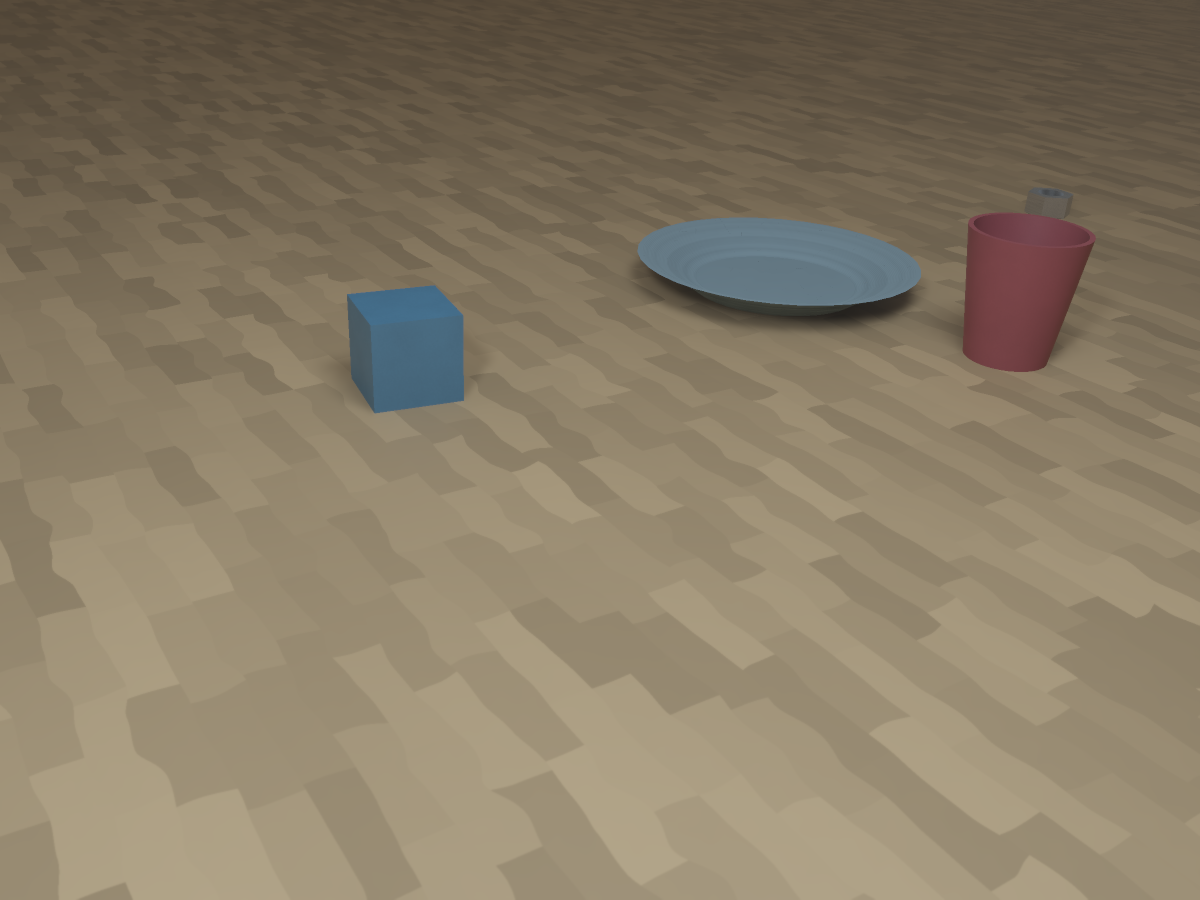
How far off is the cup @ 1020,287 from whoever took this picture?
651 mm
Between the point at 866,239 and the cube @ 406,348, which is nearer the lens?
The cube @ 406,348
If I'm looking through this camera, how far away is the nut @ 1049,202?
971 mm
